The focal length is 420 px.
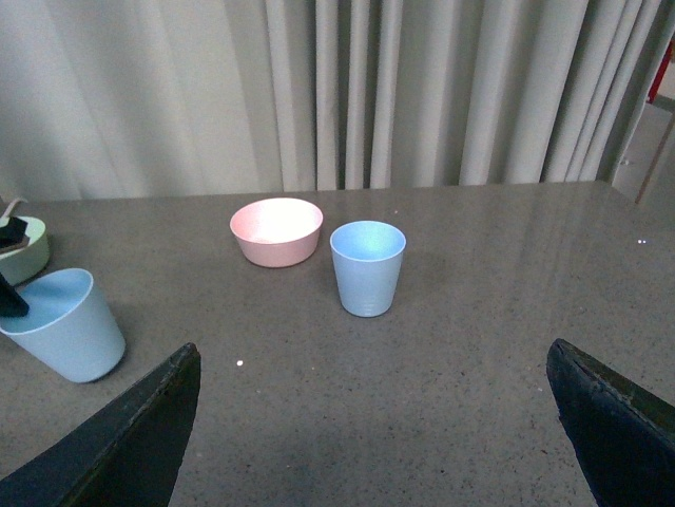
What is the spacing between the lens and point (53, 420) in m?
0.352

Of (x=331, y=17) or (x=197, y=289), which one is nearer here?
(x=197, y=289)

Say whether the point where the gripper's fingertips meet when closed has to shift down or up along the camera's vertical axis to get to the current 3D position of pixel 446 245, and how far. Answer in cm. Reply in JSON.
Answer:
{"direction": "up", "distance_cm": 4.0}

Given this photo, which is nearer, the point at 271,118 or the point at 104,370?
the point at 104,370

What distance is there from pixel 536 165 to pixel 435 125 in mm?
191

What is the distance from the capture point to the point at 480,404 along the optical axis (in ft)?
1.162

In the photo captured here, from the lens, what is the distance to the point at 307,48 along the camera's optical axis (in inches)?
23.31

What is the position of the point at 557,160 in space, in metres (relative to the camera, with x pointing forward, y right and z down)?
(0.699, 0.368, -0.165)

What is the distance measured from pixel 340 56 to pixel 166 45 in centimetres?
24.8

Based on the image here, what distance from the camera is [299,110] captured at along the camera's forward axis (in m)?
0.636

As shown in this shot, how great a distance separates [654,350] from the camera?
400 millimetres

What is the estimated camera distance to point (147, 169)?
0.701 m

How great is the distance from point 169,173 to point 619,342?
67.9 centimetres

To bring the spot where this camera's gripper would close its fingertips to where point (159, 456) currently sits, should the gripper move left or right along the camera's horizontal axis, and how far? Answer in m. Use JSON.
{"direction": "left", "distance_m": 0.042}

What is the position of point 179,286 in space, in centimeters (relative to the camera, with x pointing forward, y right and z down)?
(50.1, -18.9, 3.4)

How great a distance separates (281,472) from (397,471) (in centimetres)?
8.6

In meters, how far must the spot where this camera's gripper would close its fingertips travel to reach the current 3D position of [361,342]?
0.323

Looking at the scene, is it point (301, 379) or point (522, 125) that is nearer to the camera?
point (301, 379)

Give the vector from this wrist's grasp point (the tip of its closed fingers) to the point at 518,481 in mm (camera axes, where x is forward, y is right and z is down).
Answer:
(199, 122, 138)

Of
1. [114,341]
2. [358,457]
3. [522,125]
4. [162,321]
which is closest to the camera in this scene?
[358,457]

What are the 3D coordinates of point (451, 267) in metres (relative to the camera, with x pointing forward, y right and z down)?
(0.523, 0.142, 0.012)

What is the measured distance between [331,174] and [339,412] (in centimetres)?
44.6

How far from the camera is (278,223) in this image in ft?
1.950

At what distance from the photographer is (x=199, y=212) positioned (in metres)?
0.662

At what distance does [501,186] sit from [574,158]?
0.123 meters

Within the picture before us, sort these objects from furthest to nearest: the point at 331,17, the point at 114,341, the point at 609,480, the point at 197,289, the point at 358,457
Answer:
the point at 331,17 → the point at 197,289 → the point at 114,341 → the point at 358,457 → the point at 609,480

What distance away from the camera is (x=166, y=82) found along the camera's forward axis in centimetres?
62.4
